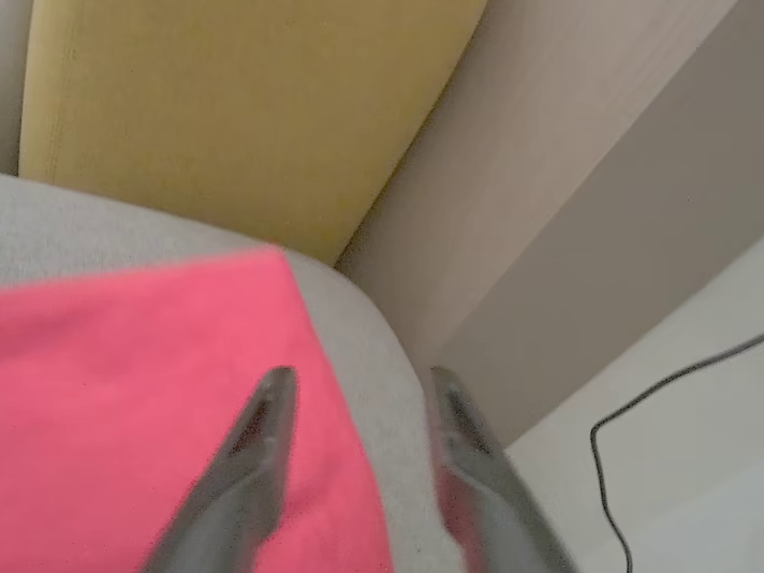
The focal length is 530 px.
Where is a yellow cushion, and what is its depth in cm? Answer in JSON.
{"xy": [250, 34], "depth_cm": 36.5}
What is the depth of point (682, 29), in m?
0.293
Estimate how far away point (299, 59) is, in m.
0.388
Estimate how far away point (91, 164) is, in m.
0.406
